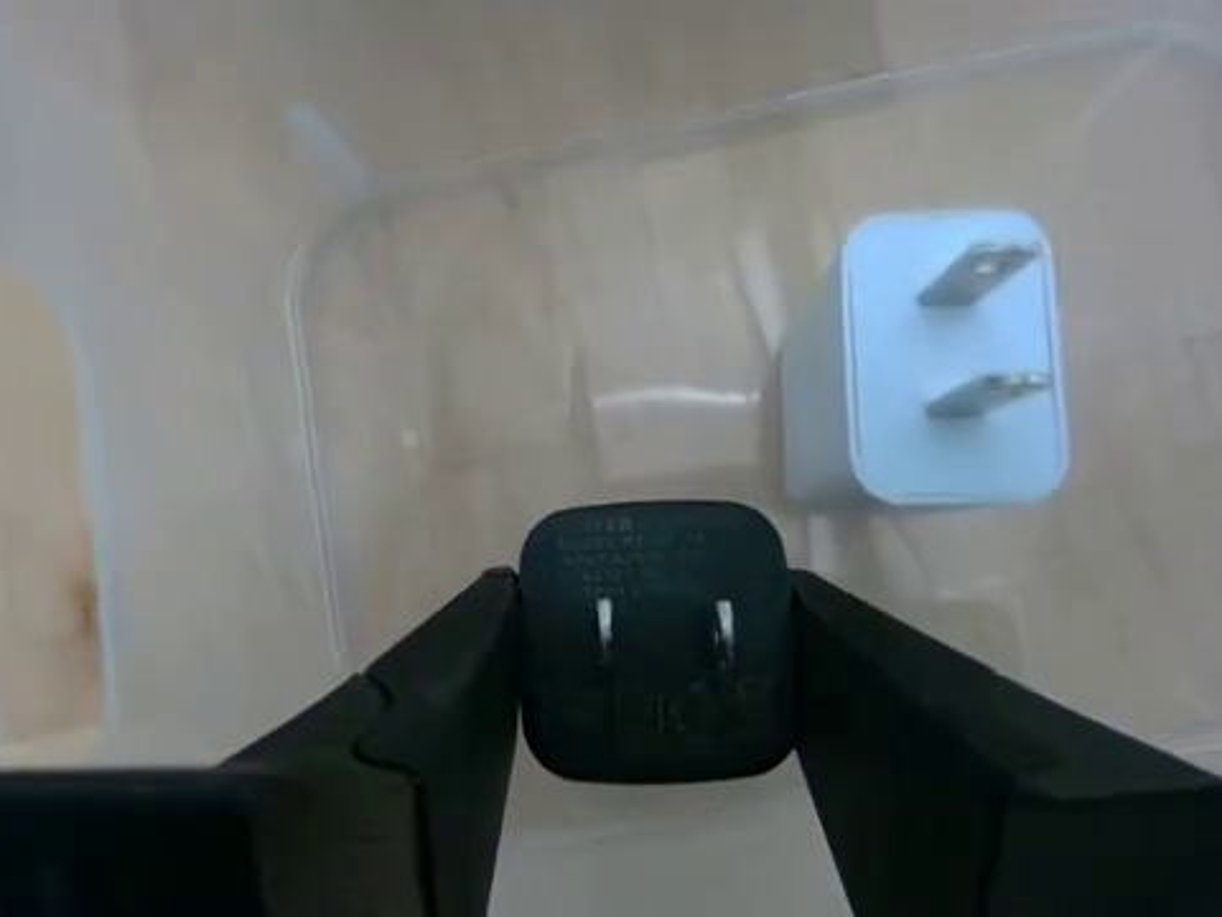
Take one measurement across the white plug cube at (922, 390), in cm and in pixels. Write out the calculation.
True span ~ 3.4 cm
Endpoints: (914, 211), (928, 509)
Span in pixels = sqrt((928 - 914)**2 + (509 - 211)**2) = 298 px
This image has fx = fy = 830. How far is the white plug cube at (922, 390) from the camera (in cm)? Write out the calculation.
Depth = focal length * true span / span in pixels = 830 * 3.4 / 298 = 9.5 cm
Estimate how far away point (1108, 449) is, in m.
0.14
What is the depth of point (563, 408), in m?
0.15
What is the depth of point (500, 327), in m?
0.15
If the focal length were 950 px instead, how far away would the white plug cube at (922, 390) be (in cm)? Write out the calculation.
Depth = focal length * true span / span in pixels = 950 * 3.4 / 298 = 10.8 cm
